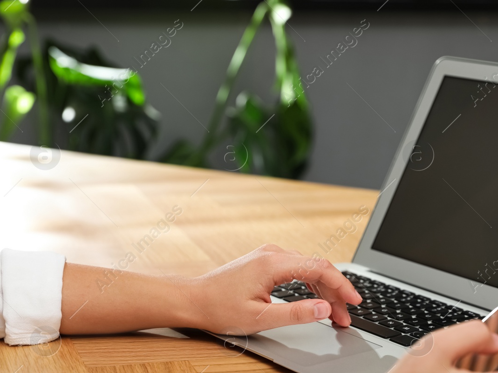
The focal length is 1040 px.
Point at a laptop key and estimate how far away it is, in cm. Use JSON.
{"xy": [373, 328], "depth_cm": 87.5}
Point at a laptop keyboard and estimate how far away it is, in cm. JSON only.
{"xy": [396, 311], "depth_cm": 91.5}
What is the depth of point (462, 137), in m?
1.02
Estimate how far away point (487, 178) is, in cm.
98.7
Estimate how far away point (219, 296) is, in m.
0.86
